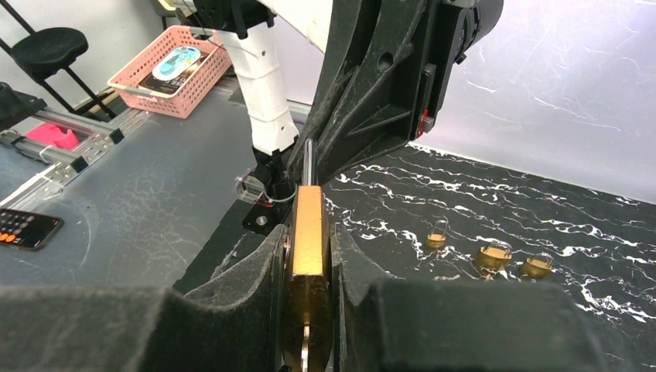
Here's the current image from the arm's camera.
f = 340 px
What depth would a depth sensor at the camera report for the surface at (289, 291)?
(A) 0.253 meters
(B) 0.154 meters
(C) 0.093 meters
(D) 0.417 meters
(C)
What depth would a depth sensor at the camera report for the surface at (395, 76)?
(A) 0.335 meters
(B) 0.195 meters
(B)
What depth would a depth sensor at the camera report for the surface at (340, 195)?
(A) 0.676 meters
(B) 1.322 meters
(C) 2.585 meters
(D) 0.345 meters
(A)
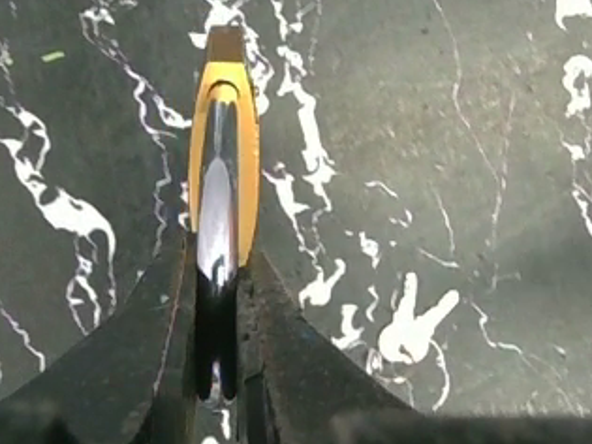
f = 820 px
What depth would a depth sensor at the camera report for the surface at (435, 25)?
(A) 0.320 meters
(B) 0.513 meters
(A)
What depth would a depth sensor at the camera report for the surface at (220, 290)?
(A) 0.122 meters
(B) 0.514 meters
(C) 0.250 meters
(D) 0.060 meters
(A)
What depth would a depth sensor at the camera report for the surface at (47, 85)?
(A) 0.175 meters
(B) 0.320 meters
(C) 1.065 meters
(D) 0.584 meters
(B)
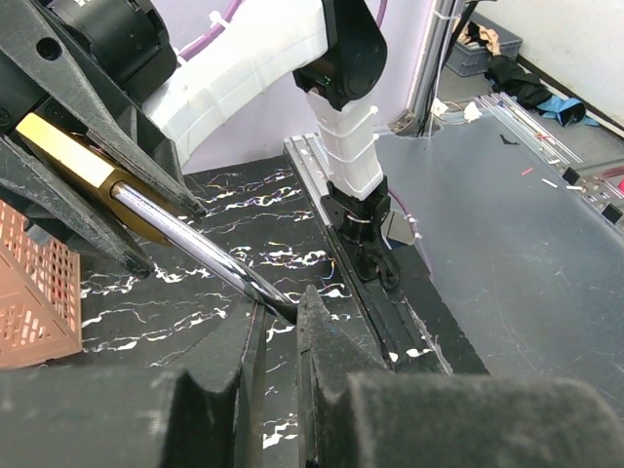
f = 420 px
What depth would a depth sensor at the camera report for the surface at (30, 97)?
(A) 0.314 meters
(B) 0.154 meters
(B)
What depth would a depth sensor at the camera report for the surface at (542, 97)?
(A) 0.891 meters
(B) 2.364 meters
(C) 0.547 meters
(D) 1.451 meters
(B)
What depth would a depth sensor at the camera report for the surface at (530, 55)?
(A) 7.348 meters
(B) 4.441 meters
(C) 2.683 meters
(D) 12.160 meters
(C)
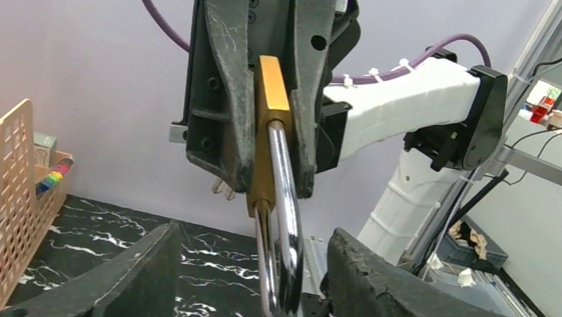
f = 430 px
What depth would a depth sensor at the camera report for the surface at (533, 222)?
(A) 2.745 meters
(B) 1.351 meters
(A)
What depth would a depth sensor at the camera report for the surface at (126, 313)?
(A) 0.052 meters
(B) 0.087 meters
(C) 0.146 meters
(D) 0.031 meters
(B)
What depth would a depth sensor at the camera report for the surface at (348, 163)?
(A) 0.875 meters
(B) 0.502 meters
(A)
